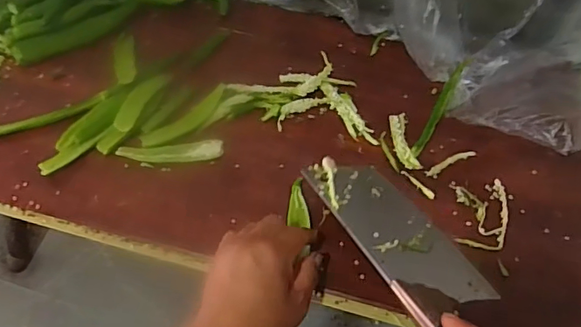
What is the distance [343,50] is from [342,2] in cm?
5.8

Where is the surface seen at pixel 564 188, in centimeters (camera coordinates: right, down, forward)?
(29.0, 2.6, 52.6)

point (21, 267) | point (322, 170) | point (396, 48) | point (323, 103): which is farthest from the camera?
point (21, 267)

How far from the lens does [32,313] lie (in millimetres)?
1172

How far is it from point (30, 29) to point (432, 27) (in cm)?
48.0

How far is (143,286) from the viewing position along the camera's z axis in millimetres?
1256

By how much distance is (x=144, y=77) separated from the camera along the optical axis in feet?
1.910

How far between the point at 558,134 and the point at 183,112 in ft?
1.343

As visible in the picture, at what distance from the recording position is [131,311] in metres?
1.219

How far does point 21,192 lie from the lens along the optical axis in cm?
49.1

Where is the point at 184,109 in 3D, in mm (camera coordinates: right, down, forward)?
(-119, -60, 557)

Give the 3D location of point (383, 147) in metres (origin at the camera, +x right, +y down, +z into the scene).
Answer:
(0.102, -0.018, 0.543)

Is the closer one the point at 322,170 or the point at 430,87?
the point at 322,170

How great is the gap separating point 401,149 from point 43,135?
15.27 inches

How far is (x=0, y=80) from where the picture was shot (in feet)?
1.941

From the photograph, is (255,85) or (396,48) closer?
(255,85)

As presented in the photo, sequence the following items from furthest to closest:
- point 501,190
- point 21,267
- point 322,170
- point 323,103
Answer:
point 21,267 → point 323,103 → point 501,190 → point 322,170

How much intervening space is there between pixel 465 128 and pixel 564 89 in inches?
5.64

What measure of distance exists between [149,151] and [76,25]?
0.220 m

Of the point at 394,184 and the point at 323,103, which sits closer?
the point at 394,184

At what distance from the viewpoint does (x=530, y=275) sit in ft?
1.495

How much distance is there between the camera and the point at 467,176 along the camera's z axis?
0.526 meters

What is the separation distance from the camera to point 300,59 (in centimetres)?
61.6
